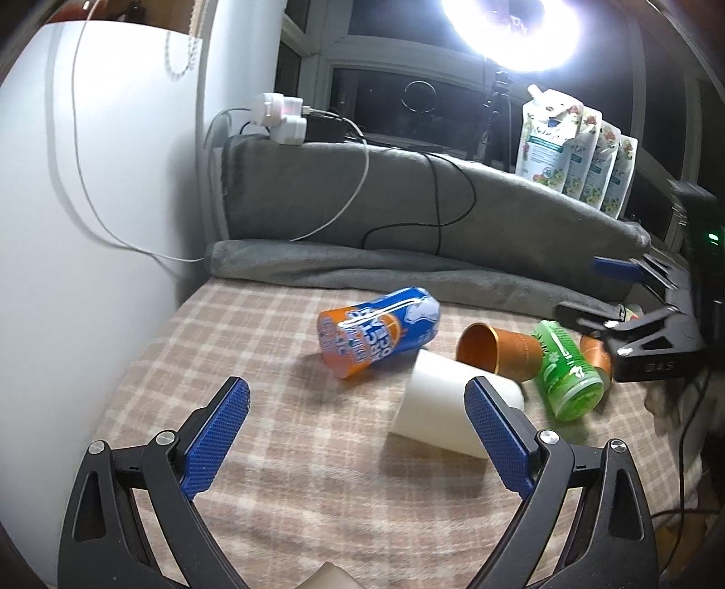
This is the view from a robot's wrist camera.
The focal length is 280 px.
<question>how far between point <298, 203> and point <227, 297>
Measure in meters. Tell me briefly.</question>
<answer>0.168 meters</answer>
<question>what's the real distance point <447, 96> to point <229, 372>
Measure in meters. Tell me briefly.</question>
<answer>Around 1.180 meters.</answer>
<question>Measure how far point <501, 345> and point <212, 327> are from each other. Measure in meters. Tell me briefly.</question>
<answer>Estimated: 0.315 meters.</answer>
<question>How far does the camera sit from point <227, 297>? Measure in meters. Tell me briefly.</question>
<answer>Close to 0.352 meters.</answer>
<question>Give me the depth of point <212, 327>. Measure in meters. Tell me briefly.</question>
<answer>Approximately 0.302 meters.</answer>
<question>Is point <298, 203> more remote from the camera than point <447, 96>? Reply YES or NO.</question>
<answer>NO</answer>
